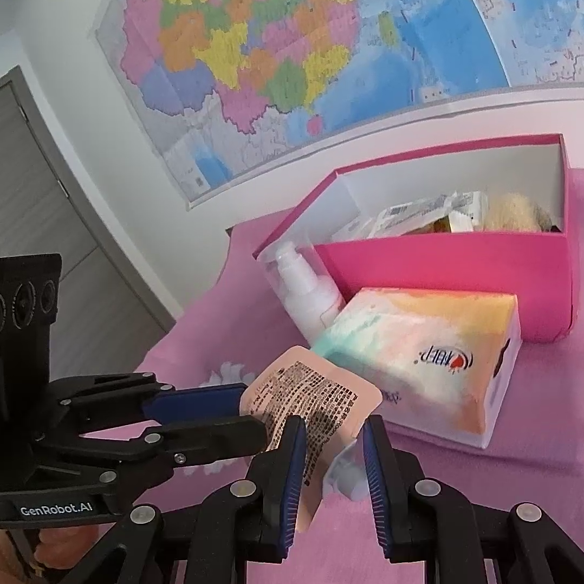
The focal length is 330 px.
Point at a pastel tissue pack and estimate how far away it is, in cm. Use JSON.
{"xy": [420, 354], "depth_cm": 18.0}
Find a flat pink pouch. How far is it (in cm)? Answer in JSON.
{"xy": [316, 387], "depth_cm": 14.2}
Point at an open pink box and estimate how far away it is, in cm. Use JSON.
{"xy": [441, 266], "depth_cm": 20.5}
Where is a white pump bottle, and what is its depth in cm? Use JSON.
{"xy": [306, 294], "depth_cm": 24.7}
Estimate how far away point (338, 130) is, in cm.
39.1
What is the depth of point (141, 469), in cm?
10.1
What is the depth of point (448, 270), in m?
0.20
